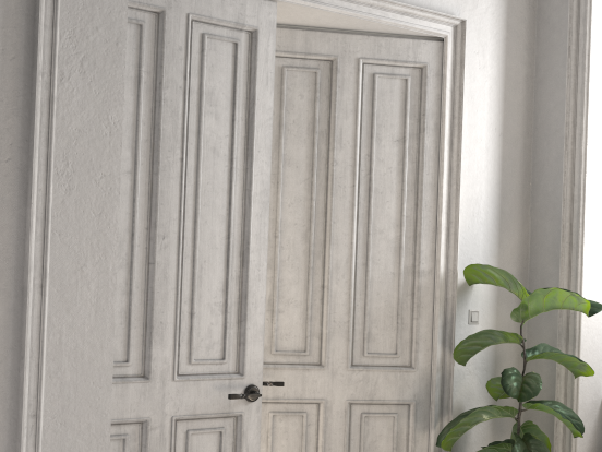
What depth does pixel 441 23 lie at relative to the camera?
5170mm

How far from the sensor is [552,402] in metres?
4.96

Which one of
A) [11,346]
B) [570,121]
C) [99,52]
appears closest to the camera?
[11,346]

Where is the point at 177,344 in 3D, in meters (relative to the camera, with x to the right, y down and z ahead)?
(-0.54, 0.52, 4.21)

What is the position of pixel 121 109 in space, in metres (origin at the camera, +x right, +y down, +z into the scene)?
(-0.76, -0.49, 4.05)

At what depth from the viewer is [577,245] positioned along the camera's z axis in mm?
5316

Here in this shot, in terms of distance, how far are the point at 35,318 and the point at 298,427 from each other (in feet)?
5.61

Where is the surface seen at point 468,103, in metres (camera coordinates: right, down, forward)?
(0.90, -0.66, 5.30)

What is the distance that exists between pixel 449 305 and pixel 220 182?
152cm

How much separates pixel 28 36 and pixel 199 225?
1.10 m

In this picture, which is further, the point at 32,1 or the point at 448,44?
the point at 448,44

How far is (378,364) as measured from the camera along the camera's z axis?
508 centimetres

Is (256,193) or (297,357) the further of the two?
(297,357)

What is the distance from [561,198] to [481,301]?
0.72m

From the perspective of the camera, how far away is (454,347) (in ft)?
16.9

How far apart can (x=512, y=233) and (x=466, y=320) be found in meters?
0.60

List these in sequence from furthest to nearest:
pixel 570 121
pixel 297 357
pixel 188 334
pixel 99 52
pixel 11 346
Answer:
1. pixel 570 121
2. pixel 297 357
3. pixel 188 334
4. pixel 99 52
5. pixel 11 346

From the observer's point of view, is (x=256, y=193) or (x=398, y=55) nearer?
(x=256, y=193)

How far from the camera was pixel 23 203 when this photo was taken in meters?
3.78

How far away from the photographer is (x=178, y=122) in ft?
13.9

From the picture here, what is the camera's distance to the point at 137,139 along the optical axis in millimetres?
4127

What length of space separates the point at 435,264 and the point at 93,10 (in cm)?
225

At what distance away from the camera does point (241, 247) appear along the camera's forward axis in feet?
14.6
